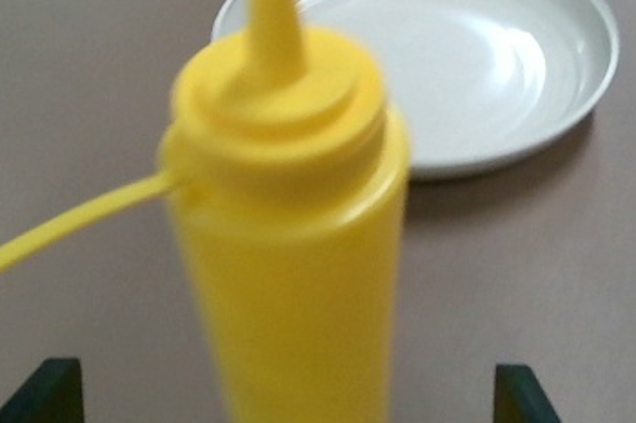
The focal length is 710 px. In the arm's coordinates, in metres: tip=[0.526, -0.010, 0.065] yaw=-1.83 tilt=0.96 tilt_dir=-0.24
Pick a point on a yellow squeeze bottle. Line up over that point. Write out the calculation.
Yellow squeeze bottle: pixel (286, 146)
Going straight down, the gripper lands at: (294, 378)
Offset right in the picture ~ 0.004 m
Offset up in the picture ~ 0.000 m
Picture right, in the arm's axes = (cos(yaw), sin(yaw)) = (cos(-1.83), sin(-1.83)) = (-0.256, -0.967)
Picture up, in the arm's axes = (-sin(yaw), cos(yaw)) = (0.967, -0.256)
Move = offset right * picture right + offset up * picture up = 0.004 * (-0.256, -0.967) + 0.000 * (0.967, -0.256) = (-0.001, -0.004) m
New position = tip + move = (0.526, -0.010) + (-0.001, -0.004) = (0.525, -0.014) m
Length of the move = sqrt((-0.001)**2 + (-0.004)**2) = 0.004 m
Lined up before the move (within 0.02 m)? 0.004 < 0.02, so yes
